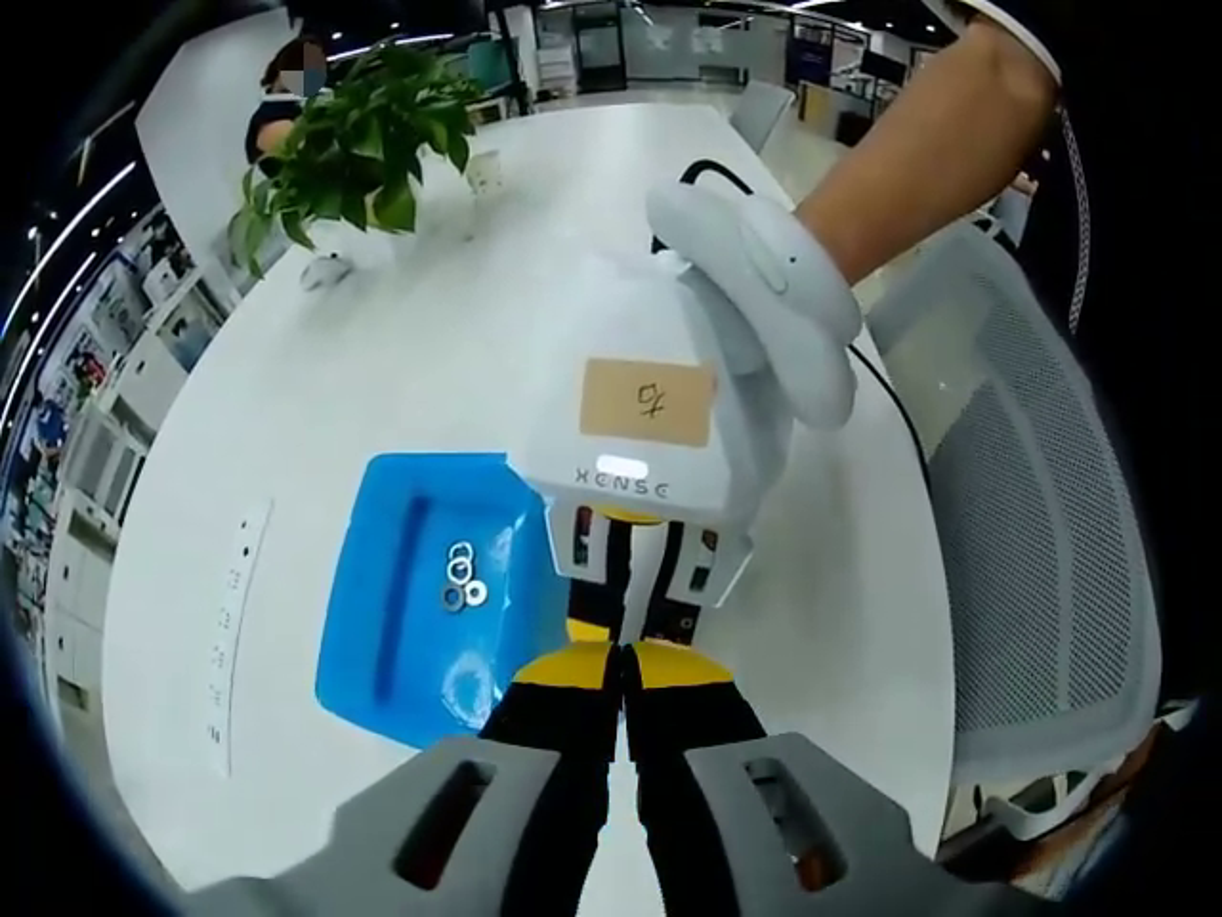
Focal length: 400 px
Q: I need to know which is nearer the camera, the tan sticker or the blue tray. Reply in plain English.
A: The tan sticker is nearer the lens.
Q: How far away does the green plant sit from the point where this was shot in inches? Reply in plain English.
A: Around 13 inches.
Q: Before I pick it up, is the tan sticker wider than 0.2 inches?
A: yes
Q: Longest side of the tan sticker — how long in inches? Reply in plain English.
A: 1 inch, roughly.
